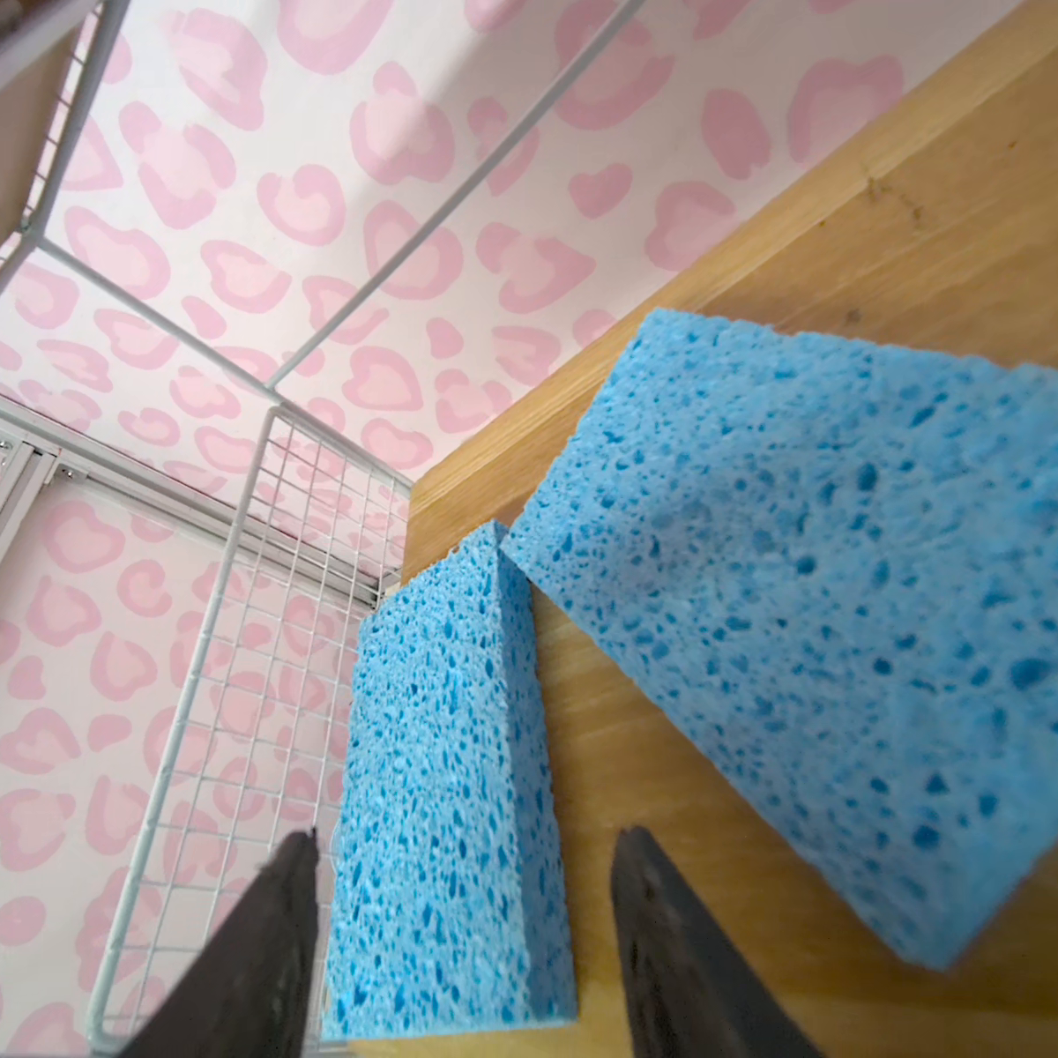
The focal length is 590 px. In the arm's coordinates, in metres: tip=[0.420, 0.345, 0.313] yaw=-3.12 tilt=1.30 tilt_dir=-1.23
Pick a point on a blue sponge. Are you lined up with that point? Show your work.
Blue sponge: at (914, 567)
Going straight down, the gripper lands at: (619, 906)
Gap right in the image ≈ 0.069 m
Gap up in the image ≈ 0.040 m
Image right, in the arm's axes = (cos(yaw), sin(yaw)) = (cos(-3.12), sin(-3.12)) = (-1.000, -0.022)
Image up, in the arm's axes = (-sin(yaw), cos(yaw)) = (0.022, -1.000)
Move = gap right × image right + gap up × image up = 0.069 × (-1.000, -0.022) + 0.040 × (0.022, -1.000) = (-0.068, -0.042) m
Target = tip + move = (0.420, 0.345) + (-0.068, -0.042) = (0.352, 0.303) m
Distance to move = √((-0.068)² + (-0.042)²) = 0.080 m
Lined up (within 0.02 m)? 0.080 ≥ 0.02, so no
